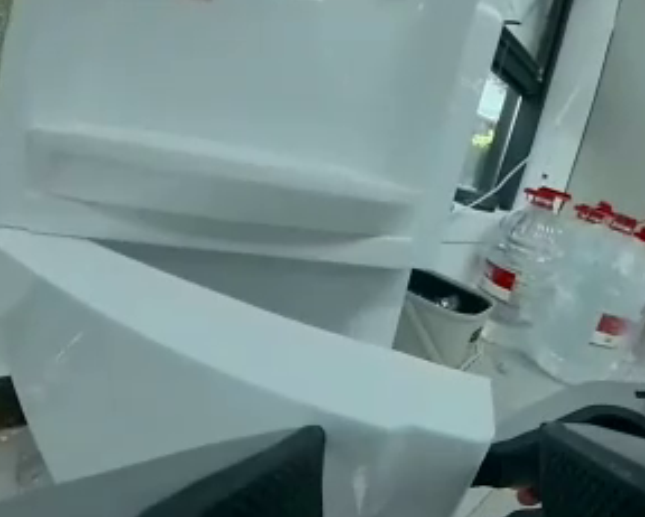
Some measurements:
depth order point (475, 182) vs point (413, 90) - farther = point (475, 182)
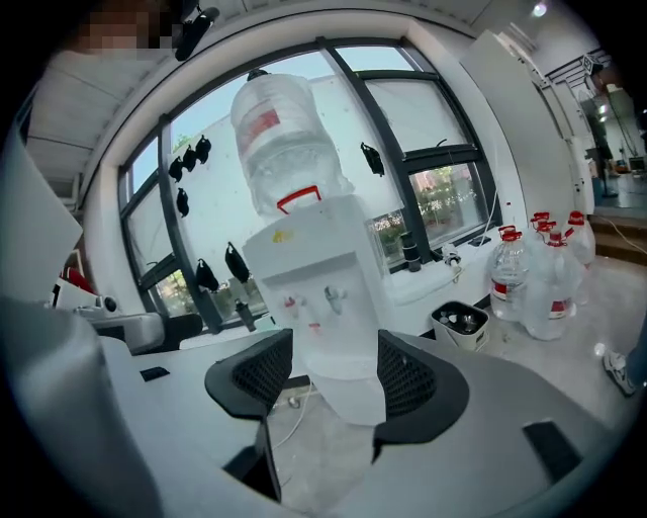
depth order point (243, 140) vs point (396, 186) - farther = point (396, 186)
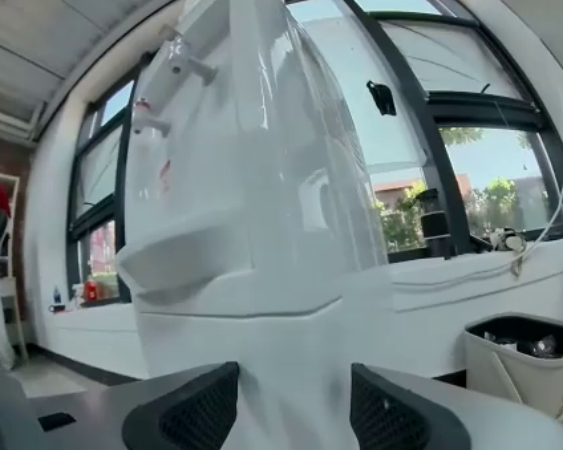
depth order point (177, 201) vs point (242, 231) - farther = point (177, 201)
